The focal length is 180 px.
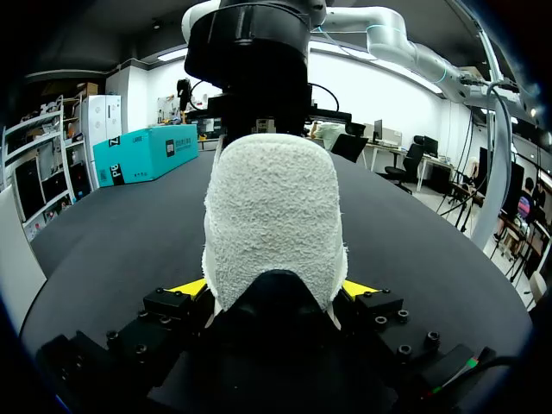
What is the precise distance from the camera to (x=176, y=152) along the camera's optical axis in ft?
1.847

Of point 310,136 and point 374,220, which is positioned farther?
point 310,136

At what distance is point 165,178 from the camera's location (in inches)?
18.10

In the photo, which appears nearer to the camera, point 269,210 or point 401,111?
point 269,210

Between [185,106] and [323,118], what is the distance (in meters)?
2.820

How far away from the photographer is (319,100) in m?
2.730

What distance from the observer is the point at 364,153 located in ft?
9.794

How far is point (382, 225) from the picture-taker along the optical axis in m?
0.239

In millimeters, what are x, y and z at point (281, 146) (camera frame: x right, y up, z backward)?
(3, 25, -67)

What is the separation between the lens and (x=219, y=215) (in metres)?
0.071

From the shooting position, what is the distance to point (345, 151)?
2.011 meters

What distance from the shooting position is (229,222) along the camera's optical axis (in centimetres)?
7.1

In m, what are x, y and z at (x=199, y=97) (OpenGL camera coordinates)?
(-1.358, 2.073, -2.648)

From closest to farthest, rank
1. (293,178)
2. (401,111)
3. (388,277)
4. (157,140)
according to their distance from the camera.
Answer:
(293,178)
(388,277)
(157,140)
(401,111)

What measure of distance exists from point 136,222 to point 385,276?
34.2 centimetres

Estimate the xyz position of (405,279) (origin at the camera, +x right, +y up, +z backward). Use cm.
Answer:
(13.4, -6.9, -14.0)

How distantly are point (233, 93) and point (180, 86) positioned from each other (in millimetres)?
2893

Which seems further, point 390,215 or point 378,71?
point 378,71

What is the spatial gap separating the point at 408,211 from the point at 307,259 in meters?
0.326

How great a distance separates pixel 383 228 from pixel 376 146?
314.0cm

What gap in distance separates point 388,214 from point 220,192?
0.989 feet

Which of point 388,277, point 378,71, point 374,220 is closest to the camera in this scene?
point 388,277

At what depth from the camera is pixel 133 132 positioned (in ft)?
1.200
